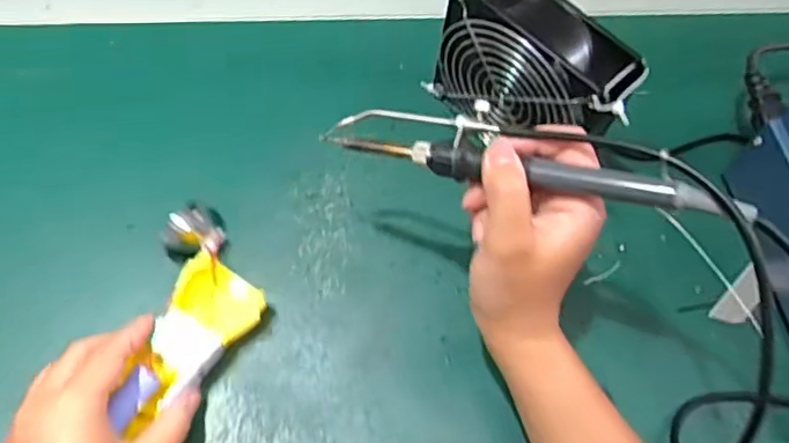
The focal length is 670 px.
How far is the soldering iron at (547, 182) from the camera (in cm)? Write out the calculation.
Opposite edges: (344, 149), (753, 206)
Actual size across the view: about 20.7 cm
Size in the image = sqrt((753 - 344)^2 + (206 - 149)^2) = 413 px
Depth = focal length * actual size / size in the image = 670 * 20.7 / 413 = 33.6 cm
